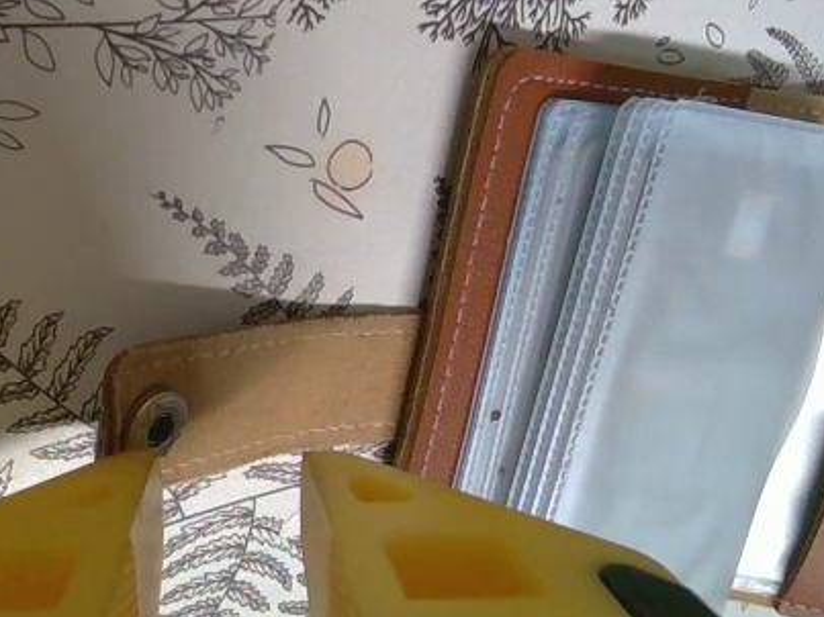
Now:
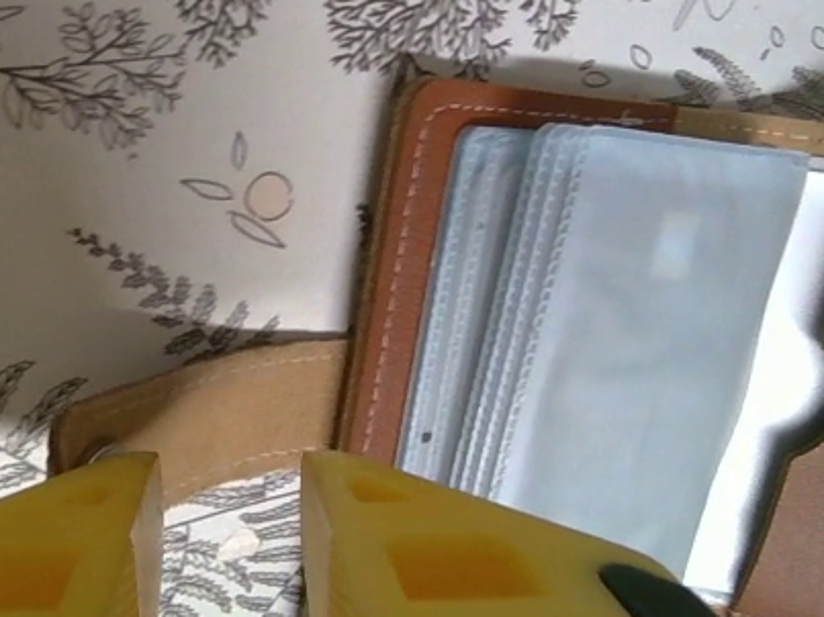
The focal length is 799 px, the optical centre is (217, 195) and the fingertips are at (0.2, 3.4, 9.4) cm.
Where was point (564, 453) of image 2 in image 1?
[633, 434]
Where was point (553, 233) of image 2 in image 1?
[634, 209]
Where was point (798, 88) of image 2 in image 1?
out of view
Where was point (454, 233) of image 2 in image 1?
[533, 208]
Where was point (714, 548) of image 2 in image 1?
[768, 536]
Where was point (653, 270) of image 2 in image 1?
[728, 249]
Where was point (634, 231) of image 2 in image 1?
[713, 208]
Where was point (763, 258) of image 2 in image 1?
out of view
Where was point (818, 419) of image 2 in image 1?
out of view
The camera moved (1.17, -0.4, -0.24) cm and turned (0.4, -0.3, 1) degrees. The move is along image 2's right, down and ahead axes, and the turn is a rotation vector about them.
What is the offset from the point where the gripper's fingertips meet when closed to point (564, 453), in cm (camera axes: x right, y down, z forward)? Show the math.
Same point in image 1: (633, 434)
Lens distortion: small
Corrected for the turn = (633, 434) rotated by (-0.4, 0.3, -1) degrees = (643, 433)
Parallax in x = 643 - 564 = 79 px
Pixels from centre = 643 - 217 = 426 px
Depth = (focal length · move right - pixels from centre · move ahead) / parallax = (799 · 1.17 - 426 · (-0.24)) / 79 = (934.83 - (-102.24)) / 79 = 1037.07 / 79 = 13.1 cm
Right of the camera = (x - centre x) · depth / focal length = (564 - 217) · 13.1 / 799 = 5.7 cm
Down from the camera = (y - centre y) · depth / focal length = (453 - 195) · 13.1 / 799 = 4.2 cm
From the fingertips = (right, down, depth) - fingertips = (5.7, 4.2, 13.1) - (0.2, 3.4, 9.4) = (5.5, 0.8, 3.7) cm
Between the fingers? no
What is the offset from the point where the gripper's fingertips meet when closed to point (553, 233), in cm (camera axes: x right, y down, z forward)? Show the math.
Same point in image 1: (634, 209)
Lens distortion: small
Corrected for the turn = (634, 209) rotated by (-0.4, 0.3, -1) degrees = (640, 207)
Parallax in x = 640 - 553 = 87 px
Pixels from centre = 640 - 217 = 423 px
Depth = (focal length · move right - pixels from centre · move ahead) / parallax = (799 · 1.17 - 423 · (-0.24)) / 87 = (934.83 - (-101.52)) / 87 = 1036.35 / 87 = 11.9 cm
Right of the camera = (x - centre x) · depth / focal length = (553 - 217) · 11.9 / 799 = 5.0 cm
Down from the camera = (y - centre y) · depth / focal length = (233 - 195) · 11.9 / 799 = 0.6 cm
From the fingertips = (right, down, depth) - fingertips = (5.0, 0.6, 11.9) - (0.2, 3.4, 9.4) = (4.8, -2.8, 2.5) cm
Between the fingers? no
